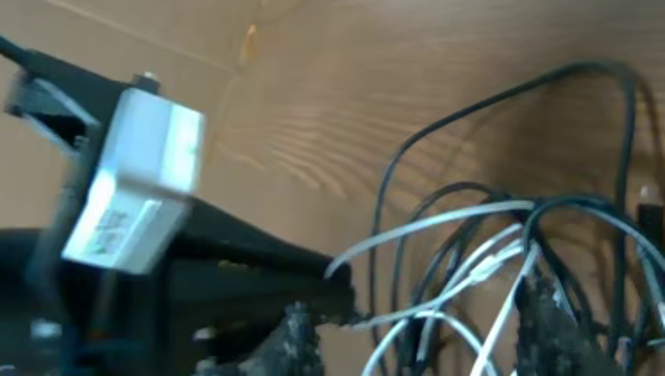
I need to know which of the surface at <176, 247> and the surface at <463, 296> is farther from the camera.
the surface at <463, 296>
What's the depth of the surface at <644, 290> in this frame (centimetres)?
approximately 22.7 cm
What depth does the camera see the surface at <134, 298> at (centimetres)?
approximately 20.6 cm
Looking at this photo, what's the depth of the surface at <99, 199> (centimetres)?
approximately 16.6 cm
